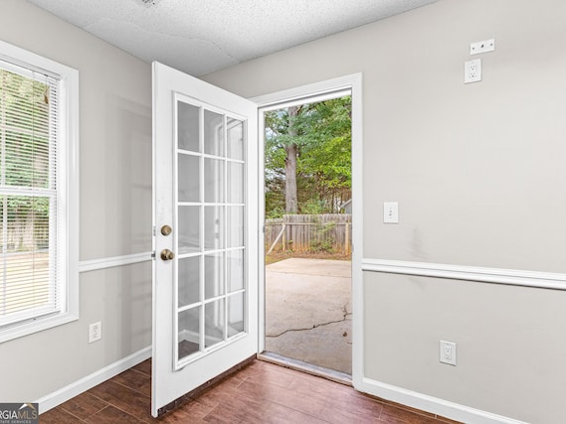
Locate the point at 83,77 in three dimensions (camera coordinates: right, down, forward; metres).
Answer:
(-1.31, -0.88, 2.02)

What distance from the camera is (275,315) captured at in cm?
359

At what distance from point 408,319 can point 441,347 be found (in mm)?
218

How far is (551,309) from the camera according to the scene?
1432 millimetres

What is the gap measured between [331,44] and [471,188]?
130 centimetres

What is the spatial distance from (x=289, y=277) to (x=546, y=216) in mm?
4370

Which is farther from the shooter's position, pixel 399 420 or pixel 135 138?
pixel 135 138

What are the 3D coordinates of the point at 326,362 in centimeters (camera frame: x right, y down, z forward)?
(35, 119, 235)

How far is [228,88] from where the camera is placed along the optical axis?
8.32ft

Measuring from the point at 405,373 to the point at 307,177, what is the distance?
6354 mm

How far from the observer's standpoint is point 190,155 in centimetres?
193

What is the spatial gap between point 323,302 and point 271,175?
4.49m

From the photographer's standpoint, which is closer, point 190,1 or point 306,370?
point 190,1

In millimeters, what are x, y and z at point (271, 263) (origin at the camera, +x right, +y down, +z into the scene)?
(-262, 1178, 6850)

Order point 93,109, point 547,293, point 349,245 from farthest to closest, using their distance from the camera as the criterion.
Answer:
point 349,245 → point 93,109 → point 547,293

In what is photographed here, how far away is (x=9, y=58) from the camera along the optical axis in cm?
168

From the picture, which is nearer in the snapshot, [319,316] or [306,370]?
[306,370]

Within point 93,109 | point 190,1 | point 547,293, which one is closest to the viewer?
point 547,293

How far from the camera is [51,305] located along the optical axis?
74.7 inches

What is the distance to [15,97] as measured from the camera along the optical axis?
1.74m

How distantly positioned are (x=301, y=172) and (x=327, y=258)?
2322 mm

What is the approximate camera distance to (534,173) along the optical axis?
57.6 inches

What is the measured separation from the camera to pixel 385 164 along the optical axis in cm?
186
